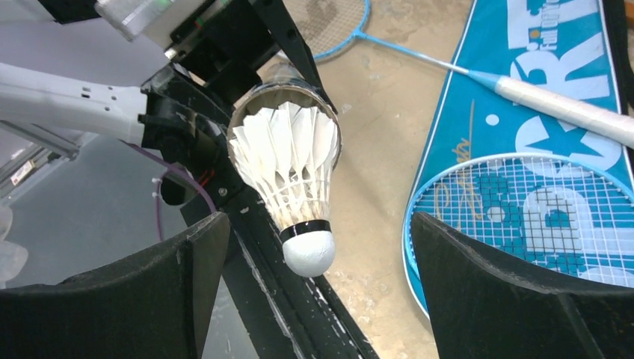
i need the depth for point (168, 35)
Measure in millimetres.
Somewhere near 222mm.
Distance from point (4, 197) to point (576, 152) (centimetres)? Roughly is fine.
It comes to 106cm.
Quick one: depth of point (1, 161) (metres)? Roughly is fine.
Somewhere near 0.77m.
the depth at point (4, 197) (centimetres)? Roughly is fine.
Around 71cm.
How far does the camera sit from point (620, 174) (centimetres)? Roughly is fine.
Its depth is about 35cm.
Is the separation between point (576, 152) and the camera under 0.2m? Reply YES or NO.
NO
